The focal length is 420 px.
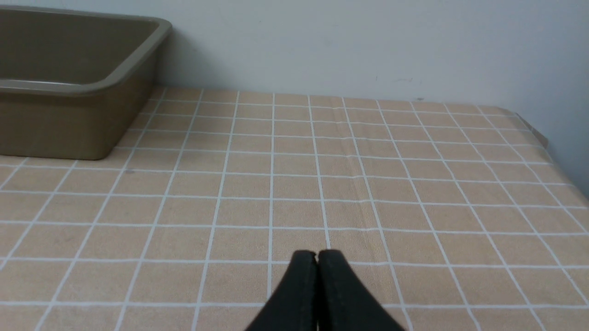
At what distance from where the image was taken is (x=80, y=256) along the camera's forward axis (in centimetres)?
31.4

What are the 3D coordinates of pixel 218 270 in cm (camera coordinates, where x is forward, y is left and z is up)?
(31.2, 6.3, -7.3)

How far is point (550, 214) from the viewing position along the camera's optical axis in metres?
0.40

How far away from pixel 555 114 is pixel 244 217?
50.5 cm

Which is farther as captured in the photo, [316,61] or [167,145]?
[316,61]

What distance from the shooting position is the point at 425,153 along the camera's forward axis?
0.48 metres

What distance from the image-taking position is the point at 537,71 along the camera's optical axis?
22.56 inches

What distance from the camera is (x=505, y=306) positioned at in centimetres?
30.5

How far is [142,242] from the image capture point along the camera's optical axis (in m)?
0.33

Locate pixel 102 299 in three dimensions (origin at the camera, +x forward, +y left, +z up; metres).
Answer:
(0.283, 0.136, -0.086)

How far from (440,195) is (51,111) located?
36.5cm

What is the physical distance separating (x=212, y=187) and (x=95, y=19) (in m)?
0.28

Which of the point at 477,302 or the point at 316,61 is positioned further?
the point at 316,61

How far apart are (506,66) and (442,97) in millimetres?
89

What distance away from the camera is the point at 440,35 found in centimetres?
54.1

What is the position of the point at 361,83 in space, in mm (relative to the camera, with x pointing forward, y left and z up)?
(578, -81, 124)

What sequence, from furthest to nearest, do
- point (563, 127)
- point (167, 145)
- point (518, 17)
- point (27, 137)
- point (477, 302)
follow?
point (563, 127) > point (518, 17) > point (167, 145) > point (27, 137) > point (477, 302)

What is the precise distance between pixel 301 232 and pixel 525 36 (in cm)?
41.6

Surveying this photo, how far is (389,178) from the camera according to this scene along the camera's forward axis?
0.43 meters

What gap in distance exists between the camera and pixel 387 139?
0.50 m

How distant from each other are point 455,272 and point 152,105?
398 mm

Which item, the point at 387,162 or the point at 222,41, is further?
the point at 222,41

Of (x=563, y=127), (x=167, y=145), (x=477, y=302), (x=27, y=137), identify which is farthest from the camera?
(x=563, y=127)
